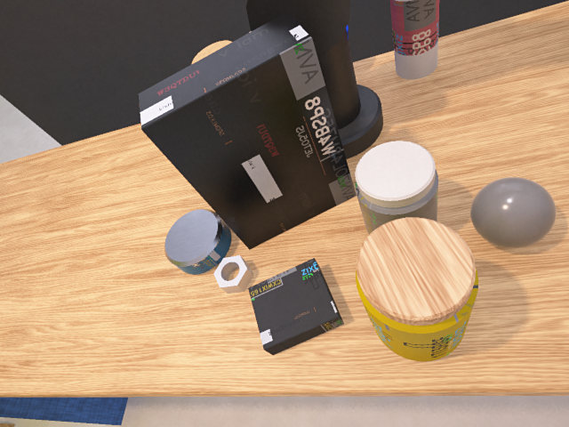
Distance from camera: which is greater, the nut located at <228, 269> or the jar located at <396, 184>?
It's the nut.
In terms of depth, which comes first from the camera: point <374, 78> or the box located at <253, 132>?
Closer: the box located at <253, 132>
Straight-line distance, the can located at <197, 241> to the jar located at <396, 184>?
Best guess: 0.251 m.
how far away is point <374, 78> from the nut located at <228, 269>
Around 0.373 m, point to point.
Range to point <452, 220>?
It's roughly 0.368 m from the lens.
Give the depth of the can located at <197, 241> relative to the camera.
It's 0.427 m away.
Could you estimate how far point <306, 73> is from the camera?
Somewhere near 0.282 m.
